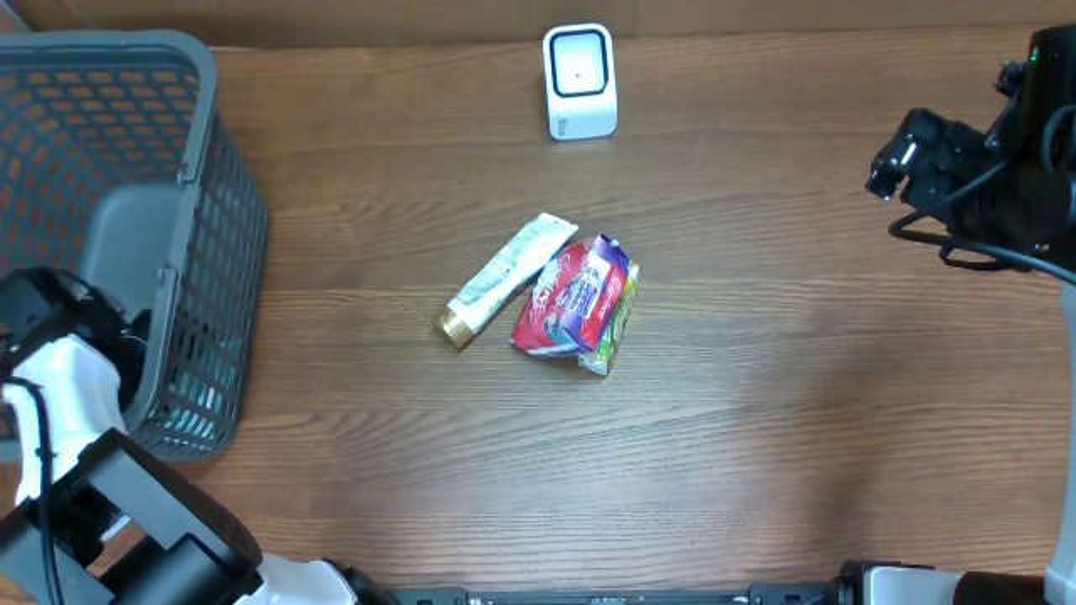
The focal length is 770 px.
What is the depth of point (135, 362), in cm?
71.2
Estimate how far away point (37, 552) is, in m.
0.43
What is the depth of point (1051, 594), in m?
0.41
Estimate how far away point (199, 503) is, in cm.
47.9
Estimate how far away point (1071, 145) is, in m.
0.42
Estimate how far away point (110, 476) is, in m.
0.44
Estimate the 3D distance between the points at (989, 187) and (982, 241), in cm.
6.4
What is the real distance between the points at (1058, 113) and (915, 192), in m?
0.11
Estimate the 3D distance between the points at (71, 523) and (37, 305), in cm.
27.8
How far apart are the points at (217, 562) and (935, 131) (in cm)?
56.5
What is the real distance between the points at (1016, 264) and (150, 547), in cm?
61.4
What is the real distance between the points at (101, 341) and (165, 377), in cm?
16.1
